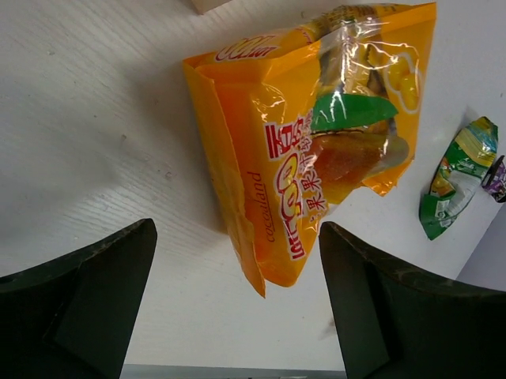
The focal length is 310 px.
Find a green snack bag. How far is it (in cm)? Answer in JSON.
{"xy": [470, 157], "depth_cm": 40.2}
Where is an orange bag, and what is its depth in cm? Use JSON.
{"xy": [308, 108], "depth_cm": 14.2}
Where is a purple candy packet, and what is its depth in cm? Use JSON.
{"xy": [494, 181], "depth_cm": 54.1}
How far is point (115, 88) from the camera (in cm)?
14.9
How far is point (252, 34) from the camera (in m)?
0.18
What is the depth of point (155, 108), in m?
0.16
